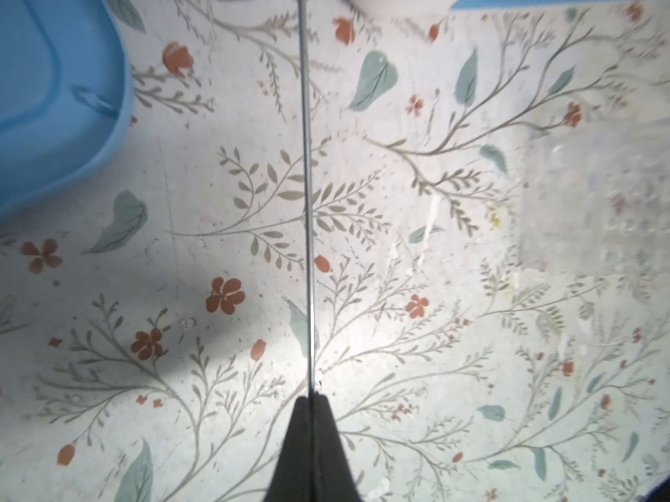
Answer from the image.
Which one's further back, pixel 205,368 or pixel 529,232?
Answer: Pixel 529,232
Which would the camera see as farther away: pixel 180,352 or pixel 440,208?
Answer: Pixel 440,208
what depth is pixel 225,355 at
Answer: 4.9 in
What's the z-distance of pixel 599,434 from the camera?
Answer: 9.5 in
How far is it from pixel 225,355 over to pixel 440,208?
Answer: 5.3 in
Estimate how far from the lens pixel 564,206 is.
Answer: 7.9 in
